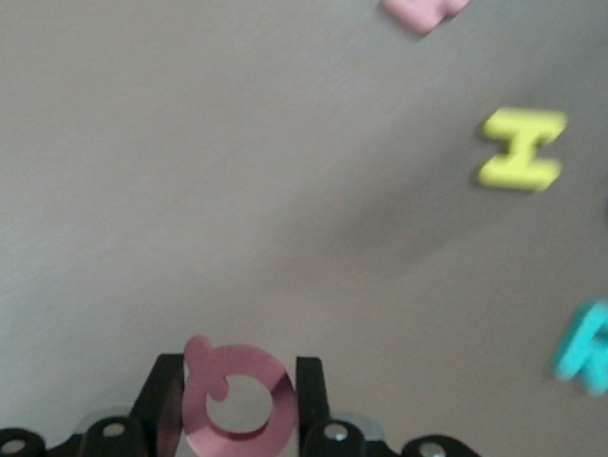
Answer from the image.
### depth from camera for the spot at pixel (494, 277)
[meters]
0.256 meters

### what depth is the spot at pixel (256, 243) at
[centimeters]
24.6 centimeters

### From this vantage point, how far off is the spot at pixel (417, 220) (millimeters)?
250 millimeters

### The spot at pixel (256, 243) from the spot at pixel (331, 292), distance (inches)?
1.6 inches

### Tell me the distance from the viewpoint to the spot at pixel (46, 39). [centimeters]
22.8 centimeters

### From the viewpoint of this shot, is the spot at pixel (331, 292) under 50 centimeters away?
Yes

